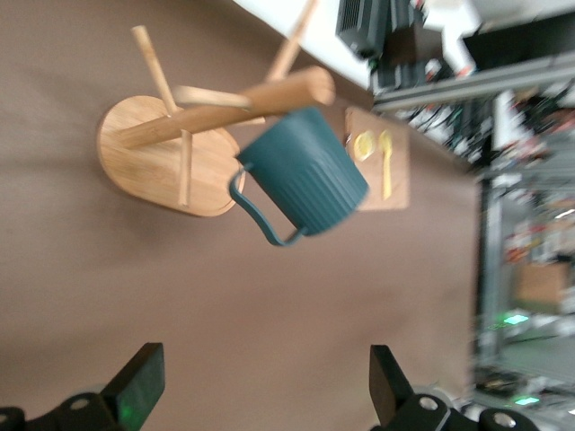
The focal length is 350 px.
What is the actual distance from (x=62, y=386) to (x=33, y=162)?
0.240m

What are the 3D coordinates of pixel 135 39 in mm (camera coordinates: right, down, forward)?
(-193, -223, 429)

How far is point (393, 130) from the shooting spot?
94.6 centimetres

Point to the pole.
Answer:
(220, 109)

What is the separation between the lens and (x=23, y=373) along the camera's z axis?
34.6cm

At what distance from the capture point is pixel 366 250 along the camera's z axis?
0.882 metres

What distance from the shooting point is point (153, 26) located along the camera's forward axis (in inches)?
17.55

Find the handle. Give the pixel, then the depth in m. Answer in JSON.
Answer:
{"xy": [256, 215], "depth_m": 0.284}

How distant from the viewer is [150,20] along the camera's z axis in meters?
0.443

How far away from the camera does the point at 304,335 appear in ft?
2.278

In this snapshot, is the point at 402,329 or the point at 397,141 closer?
the point at 397,141

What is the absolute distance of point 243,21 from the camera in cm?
56.1

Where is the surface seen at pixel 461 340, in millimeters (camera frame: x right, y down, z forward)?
(781, 555, 1579)

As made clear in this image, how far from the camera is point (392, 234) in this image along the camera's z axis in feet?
3.273

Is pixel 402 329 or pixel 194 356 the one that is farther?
pixel 402 329

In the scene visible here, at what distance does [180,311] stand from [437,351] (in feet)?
3.851

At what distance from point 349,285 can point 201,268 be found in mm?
423

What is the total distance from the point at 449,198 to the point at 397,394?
1441mm

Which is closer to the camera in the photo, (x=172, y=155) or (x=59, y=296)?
(x=59, y=296)
